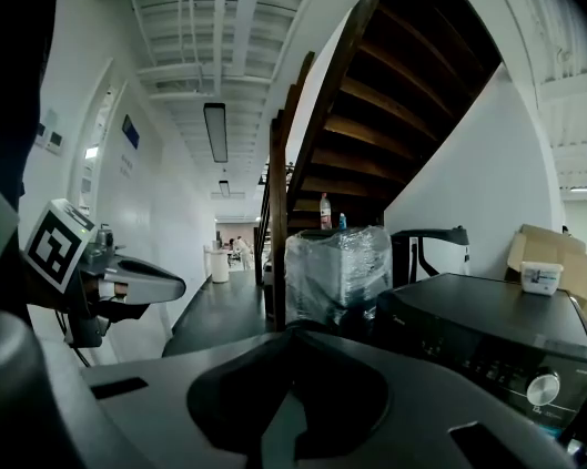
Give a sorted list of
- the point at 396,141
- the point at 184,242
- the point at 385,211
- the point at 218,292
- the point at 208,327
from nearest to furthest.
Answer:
1. the point at 396,141
2. the point at 208,327
3. the point at 385,211
4. the point at 184,242
5. the point at 218,292

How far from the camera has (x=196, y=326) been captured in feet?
5.46

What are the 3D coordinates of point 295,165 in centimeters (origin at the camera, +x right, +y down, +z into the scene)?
(2.0, -60.2, 141.8)

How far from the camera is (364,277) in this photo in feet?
2.68

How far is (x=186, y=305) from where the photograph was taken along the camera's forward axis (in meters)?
2.05

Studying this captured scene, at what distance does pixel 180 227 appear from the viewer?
209.6 cm

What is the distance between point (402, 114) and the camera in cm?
102.9

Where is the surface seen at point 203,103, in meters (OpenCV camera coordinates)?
(-0.999, -1.495, 1.509)

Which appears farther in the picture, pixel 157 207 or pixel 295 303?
pixel 157 207

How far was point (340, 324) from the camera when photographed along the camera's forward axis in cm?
78.6

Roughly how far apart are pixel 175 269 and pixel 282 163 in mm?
1790

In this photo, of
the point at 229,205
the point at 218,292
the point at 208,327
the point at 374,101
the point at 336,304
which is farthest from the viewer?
the point at 229,205

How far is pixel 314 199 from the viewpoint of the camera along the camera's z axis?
1.75 meters

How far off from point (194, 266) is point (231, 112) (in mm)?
2460

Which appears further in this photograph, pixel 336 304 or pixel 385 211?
pixel 385 211

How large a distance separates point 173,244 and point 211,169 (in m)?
2.05

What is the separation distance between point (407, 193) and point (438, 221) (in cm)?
48.1

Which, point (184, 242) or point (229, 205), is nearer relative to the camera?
point (184, 242)

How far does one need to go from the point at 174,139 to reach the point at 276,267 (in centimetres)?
211.6

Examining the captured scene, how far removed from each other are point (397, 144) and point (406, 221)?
2.763ft

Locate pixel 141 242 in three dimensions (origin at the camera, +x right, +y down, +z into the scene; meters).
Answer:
(-1.269, 0.042, 1.114)

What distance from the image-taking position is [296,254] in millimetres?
1061

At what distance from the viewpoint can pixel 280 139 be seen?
1577 mm
